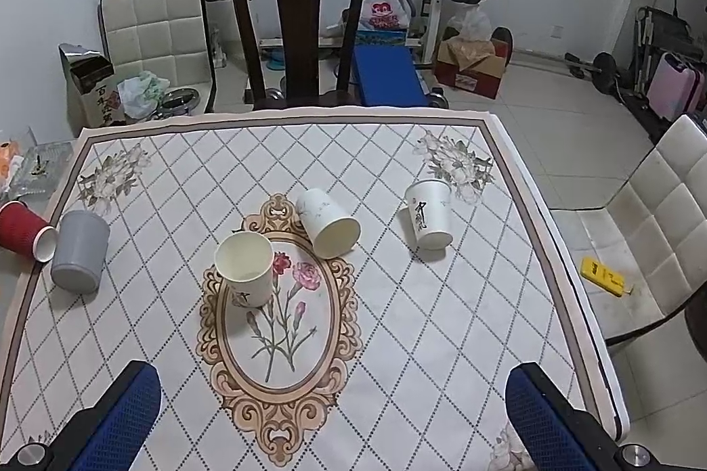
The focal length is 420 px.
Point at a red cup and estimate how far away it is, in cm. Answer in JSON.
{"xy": [21, 230], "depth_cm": 53.9}
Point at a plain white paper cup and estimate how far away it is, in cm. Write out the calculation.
Position in the image: (427, 199)
Edges: (427, 179), (430, 249)
Apparent span = √((430 − 427)² + (249 − 179)²) = 70 px
Actual span ≈ 10.4 cm
Depth = focal length × actual span ÷ apparent span = 420 × 10.4 ÷ 70 = 62.4 cm
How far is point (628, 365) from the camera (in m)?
1.206
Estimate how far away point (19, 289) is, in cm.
54.7
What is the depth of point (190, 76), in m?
1.404
